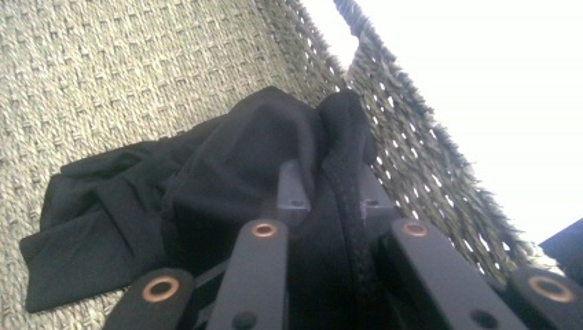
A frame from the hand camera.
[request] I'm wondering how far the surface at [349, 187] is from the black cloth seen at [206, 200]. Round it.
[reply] about 2 in
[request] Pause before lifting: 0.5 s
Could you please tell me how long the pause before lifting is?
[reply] 0.5 s
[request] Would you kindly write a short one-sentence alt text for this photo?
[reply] A robot gripper reaches towards a crumpled black cloth lying in a woven basket.
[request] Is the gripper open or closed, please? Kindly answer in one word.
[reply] Open
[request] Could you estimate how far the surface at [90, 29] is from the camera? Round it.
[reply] about 10 in
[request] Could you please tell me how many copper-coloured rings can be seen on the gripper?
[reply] Four rings
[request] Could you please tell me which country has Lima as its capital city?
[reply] Peru
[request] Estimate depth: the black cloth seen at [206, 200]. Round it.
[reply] about 5 in
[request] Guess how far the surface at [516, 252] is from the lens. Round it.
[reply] about 4 in
